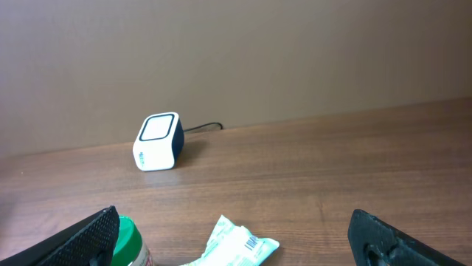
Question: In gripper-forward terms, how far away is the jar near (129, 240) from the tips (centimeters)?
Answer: 9

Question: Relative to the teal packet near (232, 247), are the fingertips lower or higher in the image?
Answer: Higher

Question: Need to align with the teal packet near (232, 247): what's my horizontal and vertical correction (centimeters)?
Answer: 0 left, then 16 down

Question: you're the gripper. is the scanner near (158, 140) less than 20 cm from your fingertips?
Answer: No

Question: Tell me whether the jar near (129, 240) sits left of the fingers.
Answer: Yes

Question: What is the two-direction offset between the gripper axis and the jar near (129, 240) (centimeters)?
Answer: 10 left, then 12 down

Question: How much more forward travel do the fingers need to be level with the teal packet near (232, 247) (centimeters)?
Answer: 12

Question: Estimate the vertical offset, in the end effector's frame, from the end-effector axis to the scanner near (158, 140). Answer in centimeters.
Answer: 15 down

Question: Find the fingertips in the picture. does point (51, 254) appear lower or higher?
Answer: Lower

